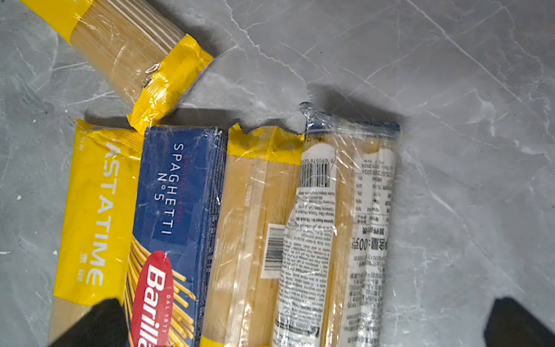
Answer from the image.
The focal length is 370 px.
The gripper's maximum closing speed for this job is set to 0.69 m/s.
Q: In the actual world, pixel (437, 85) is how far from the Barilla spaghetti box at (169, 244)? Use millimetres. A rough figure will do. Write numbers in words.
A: two hundred forty-seven millimetres
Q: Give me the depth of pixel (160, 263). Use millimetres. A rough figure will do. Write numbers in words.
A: three hundred seventeen millimetres
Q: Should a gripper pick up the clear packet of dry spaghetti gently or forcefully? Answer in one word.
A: Gently
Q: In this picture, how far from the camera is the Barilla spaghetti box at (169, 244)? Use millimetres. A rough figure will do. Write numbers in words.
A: three hundred sixteen millimetres
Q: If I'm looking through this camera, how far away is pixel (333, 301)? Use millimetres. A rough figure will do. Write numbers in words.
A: two hundred seventy-eight millimetres
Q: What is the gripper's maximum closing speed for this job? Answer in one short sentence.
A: The maximum closing speed is 0.69 m/s.
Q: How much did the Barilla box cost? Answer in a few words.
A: Can't tell from the photo.
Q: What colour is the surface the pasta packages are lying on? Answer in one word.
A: Grey
